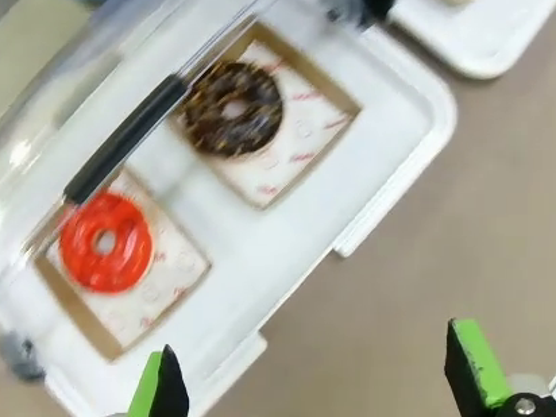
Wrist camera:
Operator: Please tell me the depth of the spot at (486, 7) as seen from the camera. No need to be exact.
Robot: 46cm.
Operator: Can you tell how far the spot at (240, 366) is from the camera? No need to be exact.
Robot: 40cm.
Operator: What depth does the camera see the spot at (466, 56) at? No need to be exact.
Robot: 44cm.
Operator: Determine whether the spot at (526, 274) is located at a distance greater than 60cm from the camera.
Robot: No.
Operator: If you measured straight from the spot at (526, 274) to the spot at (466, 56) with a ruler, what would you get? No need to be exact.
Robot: 22cm.
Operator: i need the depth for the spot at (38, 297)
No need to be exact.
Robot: 43cm.
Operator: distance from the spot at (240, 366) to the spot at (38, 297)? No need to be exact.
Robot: 21cm.
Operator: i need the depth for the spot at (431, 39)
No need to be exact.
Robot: 43cm.
